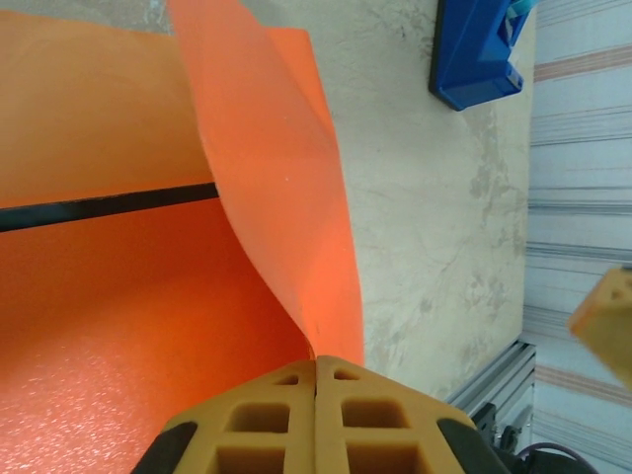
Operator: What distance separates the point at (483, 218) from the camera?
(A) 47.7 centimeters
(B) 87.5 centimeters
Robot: A
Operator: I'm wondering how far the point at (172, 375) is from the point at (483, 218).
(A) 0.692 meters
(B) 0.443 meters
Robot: B
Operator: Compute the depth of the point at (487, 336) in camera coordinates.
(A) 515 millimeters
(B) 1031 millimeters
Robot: A
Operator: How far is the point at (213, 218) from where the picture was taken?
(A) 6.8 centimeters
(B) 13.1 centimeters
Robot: B
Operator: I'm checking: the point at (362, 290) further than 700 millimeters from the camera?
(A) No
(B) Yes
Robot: A
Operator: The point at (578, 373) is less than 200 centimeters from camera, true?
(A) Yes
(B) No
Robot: A
